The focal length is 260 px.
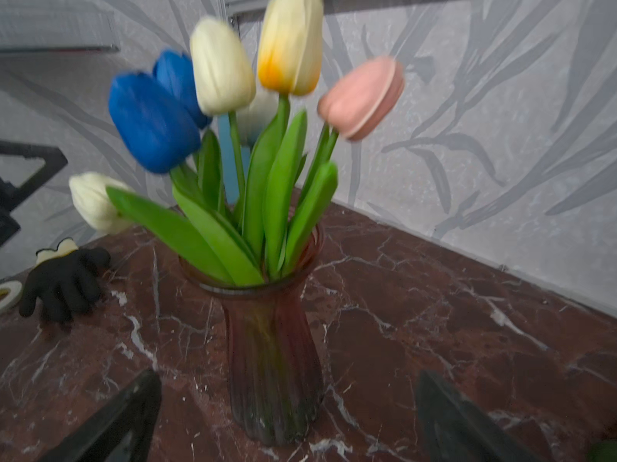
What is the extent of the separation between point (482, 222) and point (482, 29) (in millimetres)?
281

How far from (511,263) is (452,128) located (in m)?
0.243

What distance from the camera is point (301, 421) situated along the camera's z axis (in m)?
0.247

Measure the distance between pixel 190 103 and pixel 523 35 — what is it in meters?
0.452

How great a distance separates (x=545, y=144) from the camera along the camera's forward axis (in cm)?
40.3

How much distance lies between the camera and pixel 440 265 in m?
0.474

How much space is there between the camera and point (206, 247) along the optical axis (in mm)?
155

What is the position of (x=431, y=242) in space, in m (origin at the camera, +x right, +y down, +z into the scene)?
(0.233, 0.020, 0.523)

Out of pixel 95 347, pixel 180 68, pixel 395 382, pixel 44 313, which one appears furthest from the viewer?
pixel 44 313

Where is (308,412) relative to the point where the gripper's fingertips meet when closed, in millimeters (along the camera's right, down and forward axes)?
(7, 113, 157)

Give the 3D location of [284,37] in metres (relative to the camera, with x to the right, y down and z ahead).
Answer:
(-0.012, -0.085, 0.122)

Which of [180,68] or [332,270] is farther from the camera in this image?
[332,270]

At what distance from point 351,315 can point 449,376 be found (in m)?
0.131

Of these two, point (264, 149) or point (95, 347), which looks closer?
point (264, 149)

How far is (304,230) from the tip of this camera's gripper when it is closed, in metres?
0.089

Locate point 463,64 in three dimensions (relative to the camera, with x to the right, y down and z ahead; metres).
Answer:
(0.235, -0.239, 0.422)

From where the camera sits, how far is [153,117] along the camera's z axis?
4.52 inches

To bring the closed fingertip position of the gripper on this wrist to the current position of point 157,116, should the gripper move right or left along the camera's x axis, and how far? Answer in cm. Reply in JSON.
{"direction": "left", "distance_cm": 6.3}

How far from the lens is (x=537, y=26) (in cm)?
36.1

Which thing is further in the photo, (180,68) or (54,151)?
(54,151)

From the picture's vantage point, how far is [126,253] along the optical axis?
0.501 meters

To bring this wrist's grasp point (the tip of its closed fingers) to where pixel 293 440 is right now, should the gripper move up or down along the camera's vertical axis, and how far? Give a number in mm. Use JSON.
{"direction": "down", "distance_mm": 147}

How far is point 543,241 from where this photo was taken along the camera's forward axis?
45.0 centimetres

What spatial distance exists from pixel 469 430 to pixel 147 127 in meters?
0.156

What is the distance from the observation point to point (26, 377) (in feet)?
1.008

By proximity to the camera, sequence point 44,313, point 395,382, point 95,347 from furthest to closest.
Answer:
point 44,313, point 95,347, point 395,382

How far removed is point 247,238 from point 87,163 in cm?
61.2
